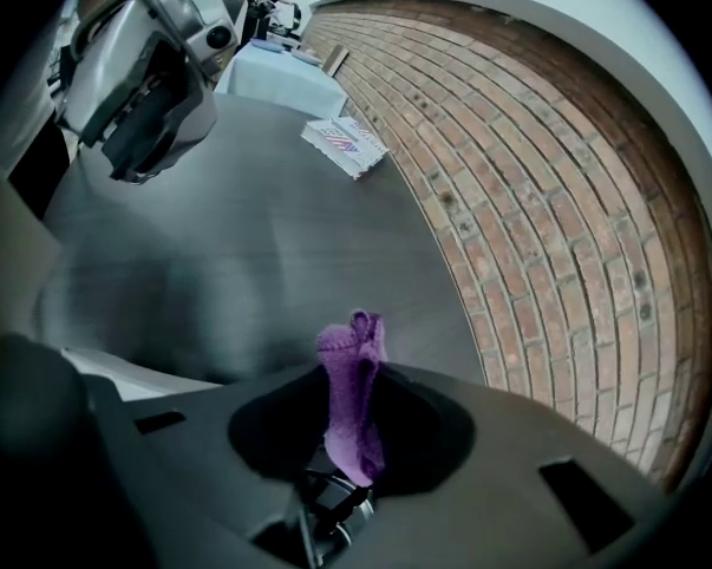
What distance separates pixel (x=409, y=311) from the camera? 318 mm
Roughly how much farther back than pixel (x=322, y=123) is pixel (x=478, y=216)? 62 mm
For this image, determine the depth of pixel (x=511, y=228). 338 mm
